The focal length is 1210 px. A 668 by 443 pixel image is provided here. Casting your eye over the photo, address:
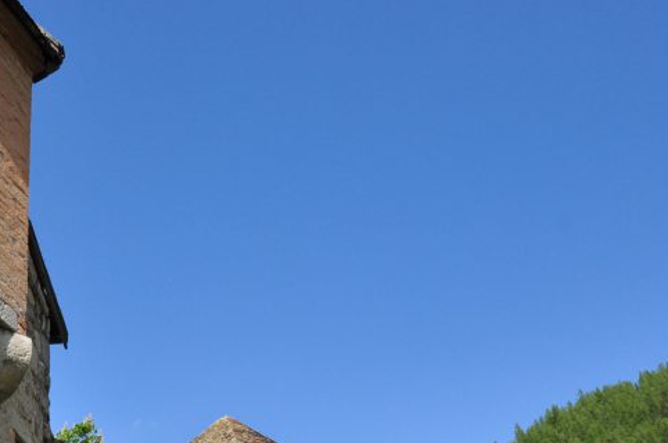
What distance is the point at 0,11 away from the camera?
315 inches

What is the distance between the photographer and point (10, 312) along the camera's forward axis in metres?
7.16

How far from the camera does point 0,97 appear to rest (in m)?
7.91

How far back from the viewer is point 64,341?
431 inches
